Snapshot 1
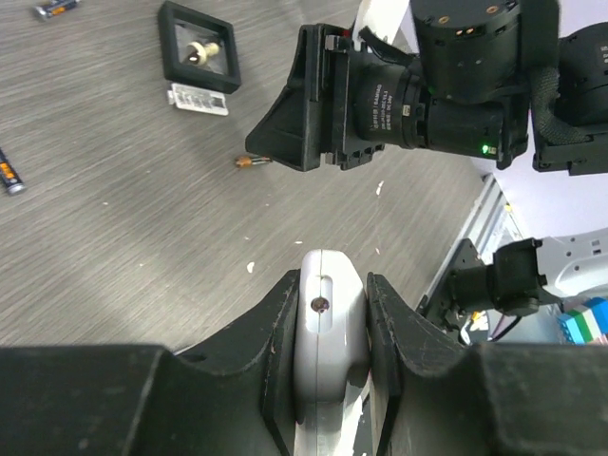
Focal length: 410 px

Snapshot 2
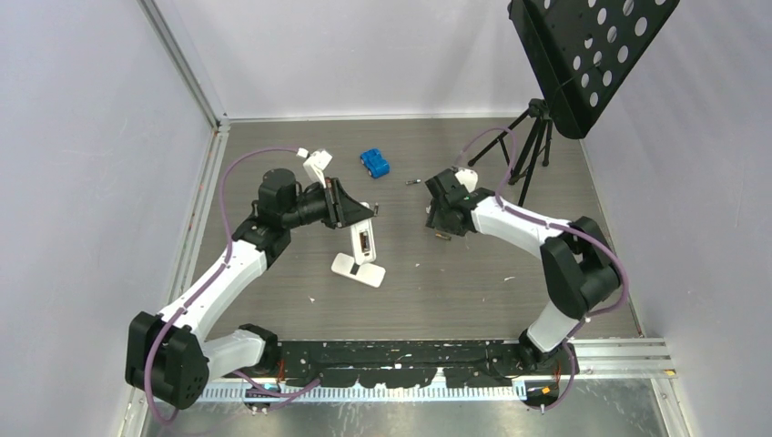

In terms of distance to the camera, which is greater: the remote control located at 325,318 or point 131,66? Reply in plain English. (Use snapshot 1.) Between the remote control located at 325,318 and point 131,66, the object deeper in the scene is point 131,66.
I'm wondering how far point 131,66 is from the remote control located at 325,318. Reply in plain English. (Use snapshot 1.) Taking depth into account, the remote control located at 325,318 and point 131,66 are 0.341 metres apart.
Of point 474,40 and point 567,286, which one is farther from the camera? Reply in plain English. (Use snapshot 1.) Looking at point 567,286 and point 474,40, the one further back is point 567,286.
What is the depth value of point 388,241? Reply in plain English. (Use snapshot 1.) Looking through the camera, point 388,241 is about 0.526 metres away.
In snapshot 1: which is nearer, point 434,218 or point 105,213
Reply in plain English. From the camera's viewpoint, the closer of point 434,218 and point 105,213 is point 105,213.
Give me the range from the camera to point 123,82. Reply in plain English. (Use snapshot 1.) Point 123,82 lies at roughly 0.357 metres from the camera.
